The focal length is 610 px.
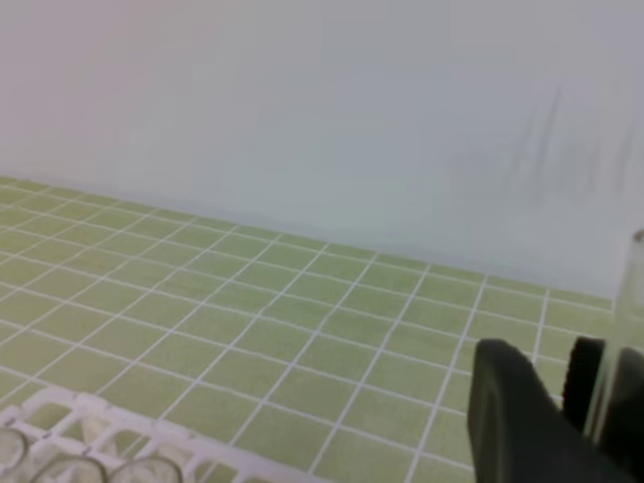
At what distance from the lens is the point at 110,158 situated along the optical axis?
64.5 centimetres

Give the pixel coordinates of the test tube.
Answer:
[616, 343]

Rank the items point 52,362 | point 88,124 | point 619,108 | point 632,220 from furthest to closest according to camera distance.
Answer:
point 88,124 > point 632,220 > point 619,108 > point 52,362

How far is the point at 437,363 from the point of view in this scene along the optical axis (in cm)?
41.0

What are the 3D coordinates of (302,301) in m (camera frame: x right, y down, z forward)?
(-0.007, 0.034, 0.477)

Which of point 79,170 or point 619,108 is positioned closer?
point 619,108

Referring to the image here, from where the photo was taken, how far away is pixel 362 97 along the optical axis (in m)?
0.503

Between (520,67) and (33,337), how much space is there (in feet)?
1.292

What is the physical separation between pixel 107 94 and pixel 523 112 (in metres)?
0.393

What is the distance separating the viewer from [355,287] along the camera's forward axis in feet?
1.638

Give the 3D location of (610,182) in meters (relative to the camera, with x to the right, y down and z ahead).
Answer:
(0.221, -0.056, 0.456)

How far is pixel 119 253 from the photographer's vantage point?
54.4 cm

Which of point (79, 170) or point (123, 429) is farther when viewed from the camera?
point (79, 170)

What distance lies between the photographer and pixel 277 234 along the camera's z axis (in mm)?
586

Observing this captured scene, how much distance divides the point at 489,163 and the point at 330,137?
0.135m

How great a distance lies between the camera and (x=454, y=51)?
0.458m

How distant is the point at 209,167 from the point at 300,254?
0.132 meters

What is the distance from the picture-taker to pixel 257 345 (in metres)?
0.423
